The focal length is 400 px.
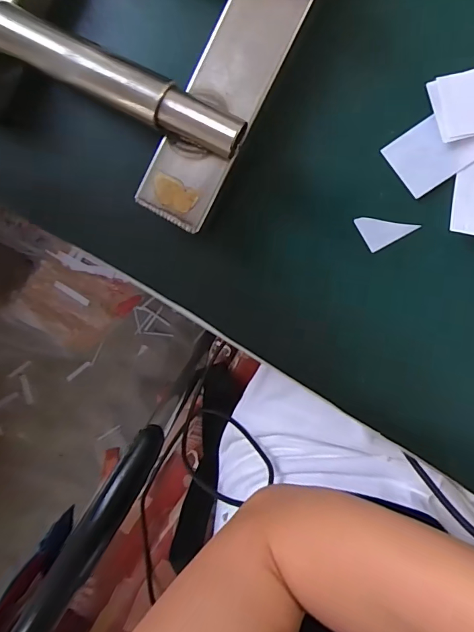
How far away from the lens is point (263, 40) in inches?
6.61

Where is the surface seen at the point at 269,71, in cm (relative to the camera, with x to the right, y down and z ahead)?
(1.6, -12.0, 17.2)

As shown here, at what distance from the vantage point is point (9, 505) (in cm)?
113.5

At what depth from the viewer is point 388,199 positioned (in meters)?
0.203

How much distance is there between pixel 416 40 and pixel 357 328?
16.0cm

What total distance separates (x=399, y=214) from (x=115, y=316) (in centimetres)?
61.0

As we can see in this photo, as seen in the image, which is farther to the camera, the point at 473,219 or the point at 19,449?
the point at 19,449

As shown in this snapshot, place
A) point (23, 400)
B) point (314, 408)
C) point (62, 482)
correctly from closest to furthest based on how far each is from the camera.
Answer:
point (314, 408), point (23, 400), point (62, 482)

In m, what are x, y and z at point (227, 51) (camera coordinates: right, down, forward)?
(-0.004, -0.131, 0.171)

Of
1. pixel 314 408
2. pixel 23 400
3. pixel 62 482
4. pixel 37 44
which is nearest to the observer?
pixel 37 44

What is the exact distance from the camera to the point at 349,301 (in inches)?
8.93

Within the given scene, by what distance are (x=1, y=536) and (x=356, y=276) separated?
122.4 centimetres

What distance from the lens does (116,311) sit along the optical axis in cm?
72.2

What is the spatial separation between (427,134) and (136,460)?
14.61 inches

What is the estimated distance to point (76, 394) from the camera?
3.477ft

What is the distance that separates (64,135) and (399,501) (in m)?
0.397

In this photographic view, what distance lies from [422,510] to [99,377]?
2.729 ft

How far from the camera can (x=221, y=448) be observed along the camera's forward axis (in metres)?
0.472

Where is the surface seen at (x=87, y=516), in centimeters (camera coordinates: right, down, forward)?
(-12.9, 16.4, 40.2)

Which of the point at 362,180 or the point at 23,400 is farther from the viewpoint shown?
the point at 23,400

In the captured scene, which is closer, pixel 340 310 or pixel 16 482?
pixel 340 310

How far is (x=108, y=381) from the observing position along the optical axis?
105.4 centimetres

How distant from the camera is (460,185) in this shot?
193 millimetres
